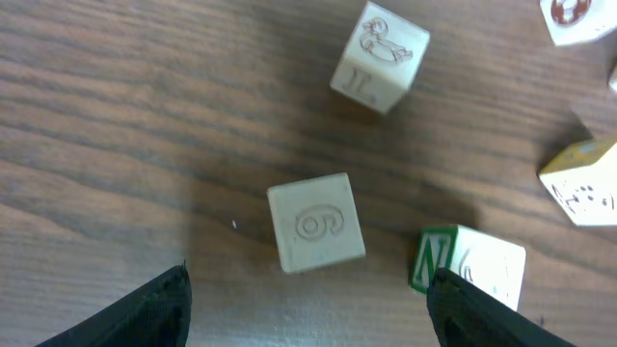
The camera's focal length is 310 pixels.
Horizontally in the frame, is the hand to the right or left of the pale block at (581, 19)? Format: JSON -> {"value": "left"}
If the red line drawing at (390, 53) were picked up and set down at the inked block at (483, 258), which way would it have moved across the image: left or right? Format: JSON -> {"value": "right"}
Up or down: where is the inked block at (483, 258) in the image relative to the pale block at (581, 19)? Format: JSON -> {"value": "down"}
Would the gripper's fingertips pass the pale block at (581, 19) on a forward move of 9cm? Format: JSON -> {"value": false}
